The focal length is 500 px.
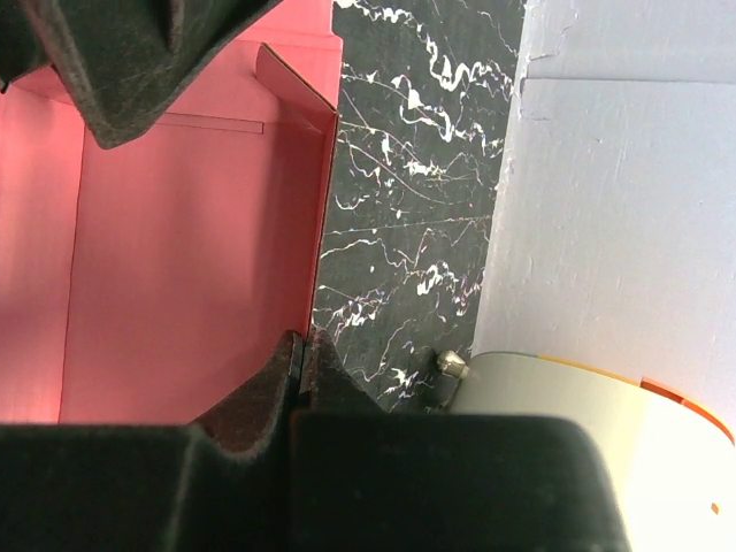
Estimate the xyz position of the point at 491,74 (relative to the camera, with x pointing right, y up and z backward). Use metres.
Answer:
(0.117, 0.192, -0.485)

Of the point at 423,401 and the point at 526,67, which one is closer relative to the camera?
the point at 423,401

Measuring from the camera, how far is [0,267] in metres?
0.132

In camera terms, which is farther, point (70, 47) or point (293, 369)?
point (293, 369)

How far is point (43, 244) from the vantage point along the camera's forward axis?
5.62 inches

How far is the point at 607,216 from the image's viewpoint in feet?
1.835

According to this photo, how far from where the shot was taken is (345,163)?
0.956ft

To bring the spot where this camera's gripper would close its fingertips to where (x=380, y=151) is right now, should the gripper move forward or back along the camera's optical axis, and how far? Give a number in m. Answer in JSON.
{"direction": "forward", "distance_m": 0.176}

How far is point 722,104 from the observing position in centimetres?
50.1

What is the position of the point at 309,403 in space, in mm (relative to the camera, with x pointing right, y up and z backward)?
(-10, -22, -86)

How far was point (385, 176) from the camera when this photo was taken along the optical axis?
339 mm

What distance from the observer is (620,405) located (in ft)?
1.318

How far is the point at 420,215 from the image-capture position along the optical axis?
1.318 ft

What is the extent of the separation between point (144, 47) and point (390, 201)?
264mm

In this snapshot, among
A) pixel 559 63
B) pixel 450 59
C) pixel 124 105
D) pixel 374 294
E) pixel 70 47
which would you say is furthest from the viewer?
pixel 559 63

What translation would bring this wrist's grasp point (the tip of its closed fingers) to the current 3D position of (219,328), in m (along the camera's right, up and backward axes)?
(-0.028, 0.003, -0.006)

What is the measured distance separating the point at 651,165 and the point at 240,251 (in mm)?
516

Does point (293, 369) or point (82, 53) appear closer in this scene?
point (82, 53)

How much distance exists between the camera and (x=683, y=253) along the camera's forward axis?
53.1 cm

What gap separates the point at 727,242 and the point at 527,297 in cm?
19.9

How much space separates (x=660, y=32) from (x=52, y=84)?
57.0 cm

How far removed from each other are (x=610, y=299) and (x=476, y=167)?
21.9 cm

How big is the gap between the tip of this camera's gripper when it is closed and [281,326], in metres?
0.010

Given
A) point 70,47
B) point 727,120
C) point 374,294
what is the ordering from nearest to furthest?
point 70,47 < point 374,294 < point 727,120

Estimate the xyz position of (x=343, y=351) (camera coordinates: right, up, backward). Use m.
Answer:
(-0.017, -0.050, -0.332)

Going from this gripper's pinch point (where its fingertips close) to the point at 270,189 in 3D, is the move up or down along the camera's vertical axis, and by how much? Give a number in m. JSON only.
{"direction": "up", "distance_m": 0.046}

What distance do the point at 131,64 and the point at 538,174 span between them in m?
0.553
